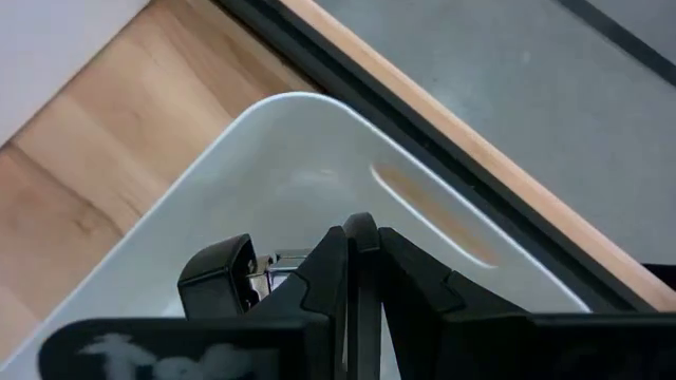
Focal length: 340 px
depth from camera for the stapler at <220, 277> Approx. 4.4 in.
depth from camera for pixel <20, 181> Approx. 7.2 in.
depth from camera for pixel <119, 128> Approx. 7.5 in.
depth from camera for pixel <320, 246> Approx. 3.6 in.
